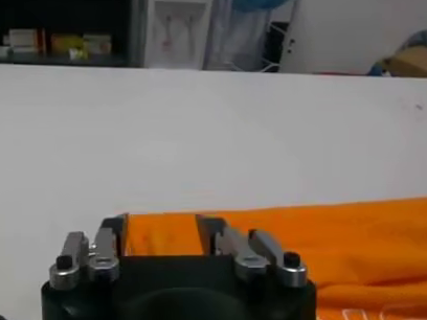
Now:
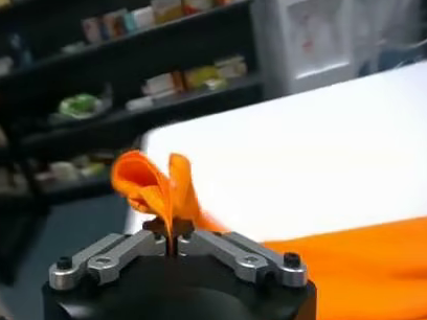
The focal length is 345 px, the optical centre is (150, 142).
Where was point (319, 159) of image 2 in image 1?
[48, 121]
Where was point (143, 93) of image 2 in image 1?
[3, 43]
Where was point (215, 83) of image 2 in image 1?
[76, 53]
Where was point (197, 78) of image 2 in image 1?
[62, 44]
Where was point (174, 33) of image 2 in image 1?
out of view
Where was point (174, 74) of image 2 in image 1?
[40, 33]
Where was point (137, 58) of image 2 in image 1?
[4, 2]
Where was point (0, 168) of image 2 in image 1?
out of view
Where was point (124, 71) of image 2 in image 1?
out of view
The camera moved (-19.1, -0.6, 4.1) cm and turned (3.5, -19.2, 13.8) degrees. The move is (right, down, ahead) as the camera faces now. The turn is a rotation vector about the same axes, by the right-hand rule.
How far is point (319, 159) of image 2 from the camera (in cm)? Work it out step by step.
Same point in image 1: (48, 121)
Lens distortion: small
With the camera's turn undone = (48, 121) rotated by (-3.5, 19.2, -13.8) degrees = (166, 153)
Disparity in x = 166 - 319 = -153 px
Pixels from centre = 166 - 150 = 16 px
Depth = (focal length × move right - pixels from centre × move ahead) / disparity = (345 × (-19.1) - 16 × 4.1) / (-153) = (-6589.5 - 65.6) / (-153) = -6655.1 / (-153) = 43.5 cm
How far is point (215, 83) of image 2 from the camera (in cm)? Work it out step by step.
Same point in image 1: (76, 53)
Lens distortion: small
With the camera's turn undone = (76, 53) rotated by (-3.5, 19.2, -13.8) degrees = (176, 83)
Disparity in x = 176 - 215 = -39 px
Pixels from centre = 176 - 150 = 26 px
Depth = (focal length × move right - pixels from centre × move ahead) / disparity = (345 × (-19.1) - 26 × 4.1) / (-39) = (-6589.5 - 106.6) / (-39) = -6696.1 / (-39) = 171.7 cm
